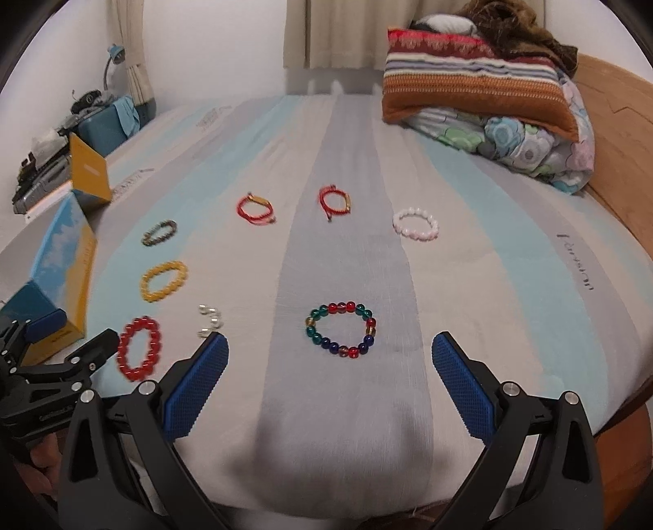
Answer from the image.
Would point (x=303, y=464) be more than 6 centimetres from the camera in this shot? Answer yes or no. Yes.
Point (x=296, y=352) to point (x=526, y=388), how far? 24.1 centimetres.
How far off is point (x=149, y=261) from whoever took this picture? 28.9 centimetres.
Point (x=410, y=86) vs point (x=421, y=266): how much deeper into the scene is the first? 32.6 centimetres.
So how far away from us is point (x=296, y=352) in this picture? 22.1 centimetres.
